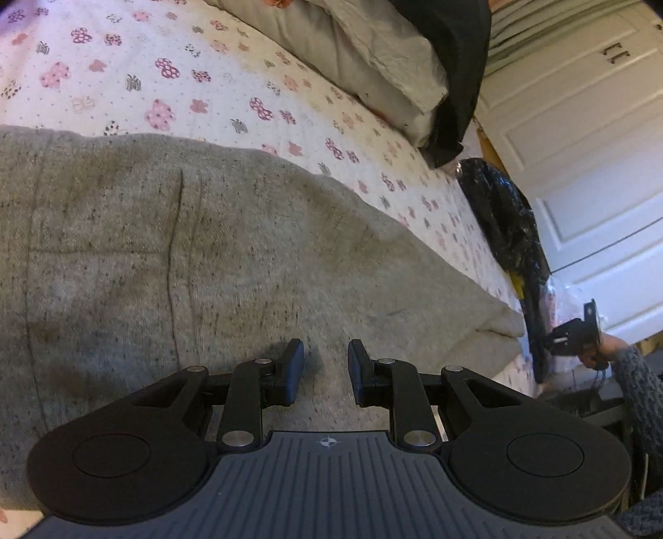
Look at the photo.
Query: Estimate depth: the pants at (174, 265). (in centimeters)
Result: 13.3 centimeters
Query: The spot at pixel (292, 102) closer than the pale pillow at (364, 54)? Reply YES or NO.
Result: YES
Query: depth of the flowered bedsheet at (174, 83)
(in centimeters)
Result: 21.8 centimeters
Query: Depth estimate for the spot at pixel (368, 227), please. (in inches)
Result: 11.5 inches
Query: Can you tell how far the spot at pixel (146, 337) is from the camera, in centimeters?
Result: 11.8 centimeters
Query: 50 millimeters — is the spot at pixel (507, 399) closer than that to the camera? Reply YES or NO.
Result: NO
